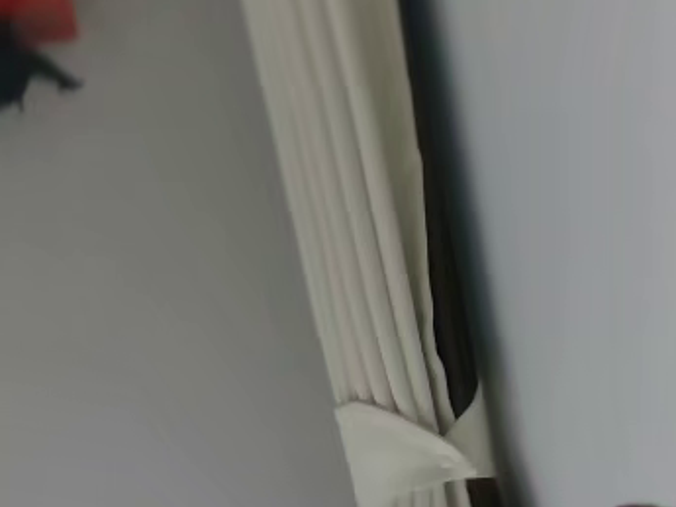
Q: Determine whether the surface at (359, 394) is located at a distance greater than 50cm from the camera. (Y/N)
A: Y.
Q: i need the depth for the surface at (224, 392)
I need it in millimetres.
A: 1447
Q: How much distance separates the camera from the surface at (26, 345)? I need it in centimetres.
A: 141.4
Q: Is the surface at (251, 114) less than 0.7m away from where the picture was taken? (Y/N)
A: N.
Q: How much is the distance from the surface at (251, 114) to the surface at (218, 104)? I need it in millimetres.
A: 43
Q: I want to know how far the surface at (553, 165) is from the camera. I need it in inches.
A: 38.2
